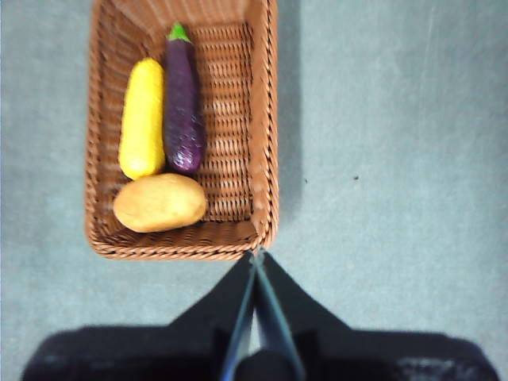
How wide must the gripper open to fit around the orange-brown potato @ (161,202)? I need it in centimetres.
About 5.5 centimetres.
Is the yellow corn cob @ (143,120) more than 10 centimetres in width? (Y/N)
N
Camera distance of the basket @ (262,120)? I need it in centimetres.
34.1 centimetres or so.
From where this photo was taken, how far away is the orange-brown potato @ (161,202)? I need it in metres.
That's 0.334 metres.
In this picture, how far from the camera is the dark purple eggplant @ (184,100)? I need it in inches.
14.5 inches from the camera.
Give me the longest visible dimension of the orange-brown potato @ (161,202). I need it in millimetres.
I'd say 87 millimetres.
